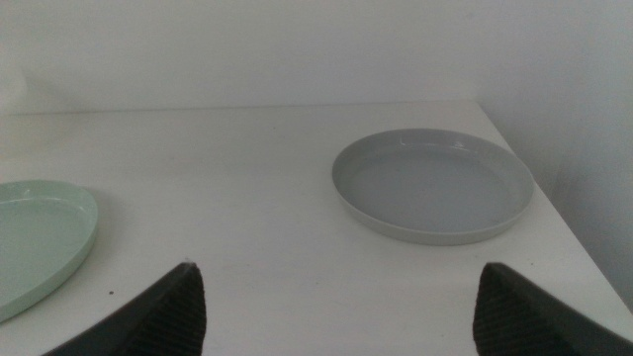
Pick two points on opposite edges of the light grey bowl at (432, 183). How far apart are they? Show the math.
Physical size ≈ 17.9 cm
Edges: (332, 177), (531, 197)
Size in pixels = √((531 − 332)² + (197 − 177)²) = 200 px
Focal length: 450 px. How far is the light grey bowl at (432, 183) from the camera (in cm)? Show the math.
Distance = focal length × physical size / size in pixels = 450 × 17.9 / 200 = 40.3 cm
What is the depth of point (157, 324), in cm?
8.8
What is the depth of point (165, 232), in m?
0.390
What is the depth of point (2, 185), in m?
0.426
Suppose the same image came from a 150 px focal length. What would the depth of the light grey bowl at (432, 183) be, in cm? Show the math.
Distance = focal length × physical size / size in pixels = 150 × 17.9 / 200 = 13.4 cm
